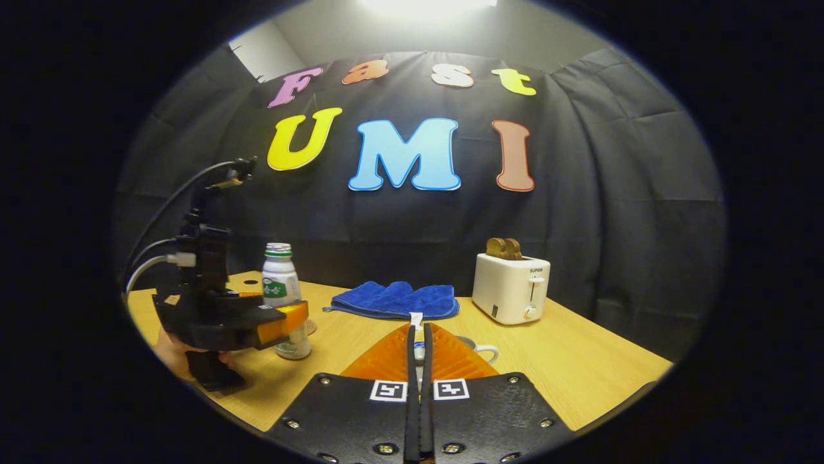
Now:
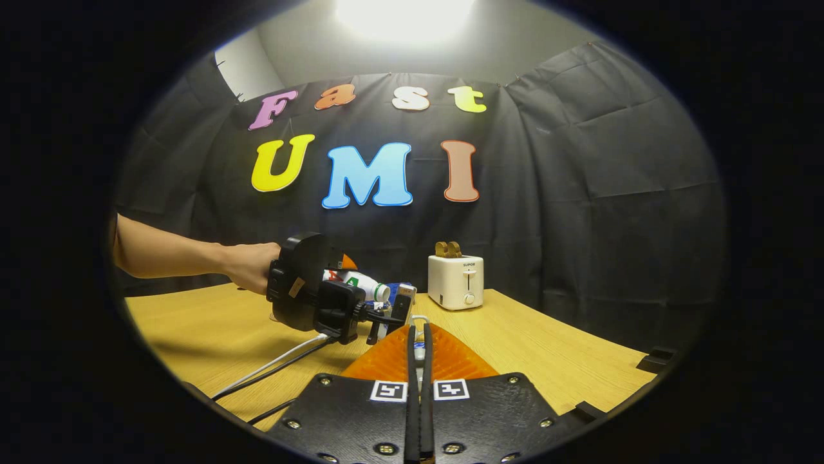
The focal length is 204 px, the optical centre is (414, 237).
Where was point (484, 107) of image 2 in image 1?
[533, 90]
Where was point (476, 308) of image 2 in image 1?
[534, 322]
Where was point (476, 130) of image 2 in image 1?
[528, 113]
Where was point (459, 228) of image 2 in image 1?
[512, 222]
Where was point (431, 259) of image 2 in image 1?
[482, 258]
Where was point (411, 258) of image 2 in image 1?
[455, 254]
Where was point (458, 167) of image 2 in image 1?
[511, 151]
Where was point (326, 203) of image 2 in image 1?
[353, 185]
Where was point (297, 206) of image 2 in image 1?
[318, 188]
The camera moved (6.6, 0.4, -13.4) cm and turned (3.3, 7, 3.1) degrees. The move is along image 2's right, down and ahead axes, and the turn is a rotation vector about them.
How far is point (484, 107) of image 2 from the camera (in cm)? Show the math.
In image 1: (533, 90)
Lens distortion: too large to triangulate
Depth ≈ 82.9 cm
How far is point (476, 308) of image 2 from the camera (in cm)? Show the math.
In image 1: (534, 322)
Lens distortion: too large to triangulate
Depth ≈ 52.7 cm
